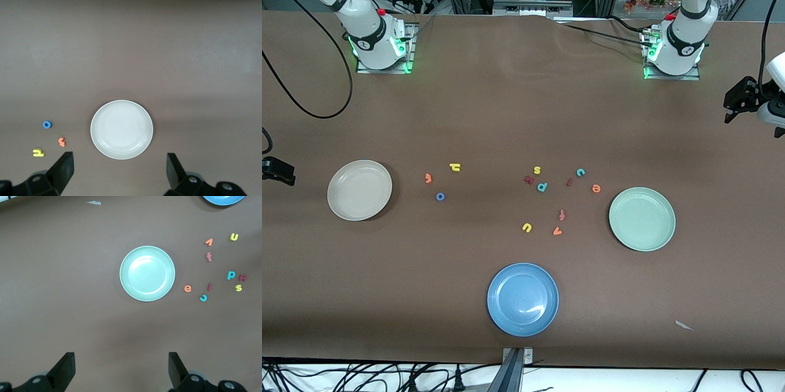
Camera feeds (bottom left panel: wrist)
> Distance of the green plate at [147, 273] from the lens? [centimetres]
58.4
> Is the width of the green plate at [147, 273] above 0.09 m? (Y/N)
Y
